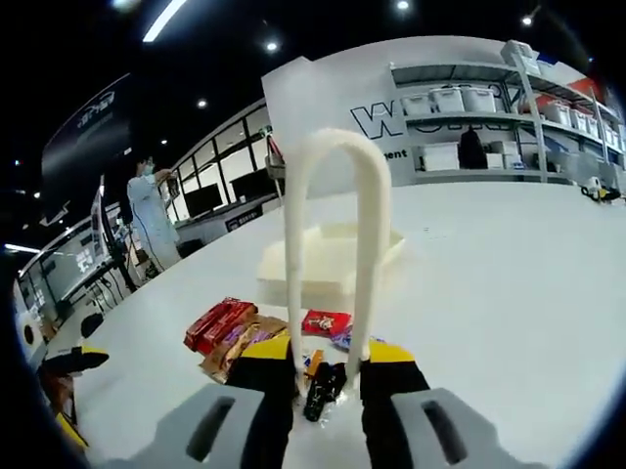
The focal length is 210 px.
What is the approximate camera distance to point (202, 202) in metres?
2.59

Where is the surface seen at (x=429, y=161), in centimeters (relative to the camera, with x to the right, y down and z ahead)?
(123.5, -98.3, 205.1)

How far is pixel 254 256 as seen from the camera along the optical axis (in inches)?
17.38

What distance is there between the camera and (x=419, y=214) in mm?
459

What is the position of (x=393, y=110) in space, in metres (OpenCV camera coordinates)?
(1.018, -1.988, 2.446)

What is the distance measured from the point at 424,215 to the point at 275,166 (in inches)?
110.35

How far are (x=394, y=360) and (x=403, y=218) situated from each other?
0.42 metres

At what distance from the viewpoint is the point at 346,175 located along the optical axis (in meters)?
3.11

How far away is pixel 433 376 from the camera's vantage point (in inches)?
4.38

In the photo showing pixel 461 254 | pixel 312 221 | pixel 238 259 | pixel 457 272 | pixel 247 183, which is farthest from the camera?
pixel 247 183

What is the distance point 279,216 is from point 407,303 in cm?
71.5

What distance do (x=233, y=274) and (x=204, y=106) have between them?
4308 millimetres

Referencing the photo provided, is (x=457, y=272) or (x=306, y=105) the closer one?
(x=457, y=272)

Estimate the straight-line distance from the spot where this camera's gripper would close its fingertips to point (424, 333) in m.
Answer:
0.08

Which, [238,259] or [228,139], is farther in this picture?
[228,139]

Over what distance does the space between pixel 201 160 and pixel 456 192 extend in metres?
5.42

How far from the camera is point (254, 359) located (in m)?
0.07

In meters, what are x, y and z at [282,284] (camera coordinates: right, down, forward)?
(-0.050, 0.047, 0.237)

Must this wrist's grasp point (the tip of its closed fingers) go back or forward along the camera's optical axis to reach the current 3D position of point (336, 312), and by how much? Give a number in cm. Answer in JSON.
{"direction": "forward", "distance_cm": 8.2}

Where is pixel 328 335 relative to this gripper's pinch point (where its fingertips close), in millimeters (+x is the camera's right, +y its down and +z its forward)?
(-8, 28, 49)

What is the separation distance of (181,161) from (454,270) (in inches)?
248.25

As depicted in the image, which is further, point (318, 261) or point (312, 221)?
point (312, 221)

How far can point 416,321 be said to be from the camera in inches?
6.66

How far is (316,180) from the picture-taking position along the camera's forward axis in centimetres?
325.2

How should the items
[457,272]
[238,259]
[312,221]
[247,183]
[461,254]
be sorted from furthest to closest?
[247,183]
[312,221]
[238,259]
[461,254]
[457,272]

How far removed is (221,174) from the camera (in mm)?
4214

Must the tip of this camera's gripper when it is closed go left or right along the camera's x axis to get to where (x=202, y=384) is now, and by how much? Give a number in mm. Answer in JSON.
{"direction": "left", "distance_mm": 127}
